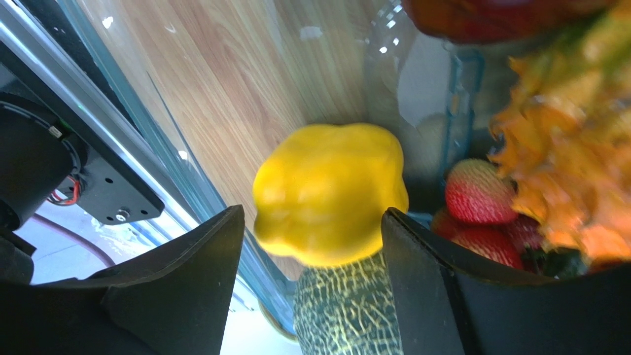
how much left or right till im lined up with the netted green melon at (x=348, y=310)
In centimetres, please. Right: 2.0 centimetres.
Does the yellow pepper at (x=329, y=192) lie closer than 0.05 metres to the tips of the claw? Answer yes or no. Yes.
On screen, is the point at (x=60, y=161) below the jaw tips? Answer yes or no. No.
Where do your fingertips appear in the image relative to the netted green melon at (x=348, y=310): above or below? Above.
